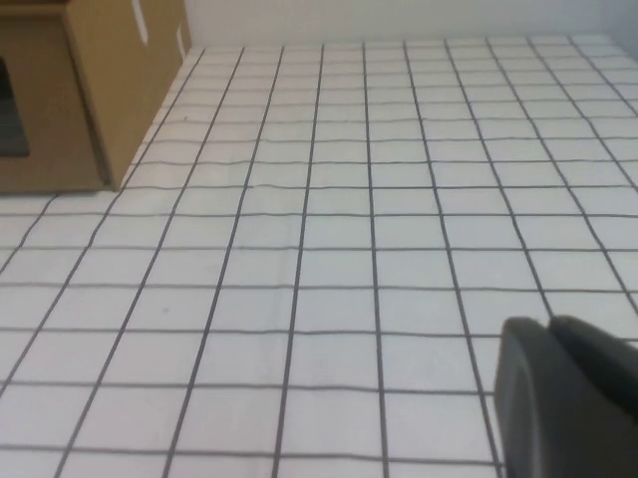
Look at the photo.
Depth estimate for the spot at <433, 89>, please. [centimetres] 60.4 cm.
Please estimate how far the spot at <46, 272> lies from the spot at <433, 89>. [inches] 15.8 in.
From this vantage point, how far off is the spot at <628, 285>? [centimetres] 35.2 cm.
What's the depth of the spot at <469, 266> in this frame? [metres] 0.373 m.
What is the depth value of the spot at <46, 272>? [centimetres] 38.5 cm.
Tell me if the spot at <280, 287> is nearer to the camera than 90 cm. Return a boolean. True
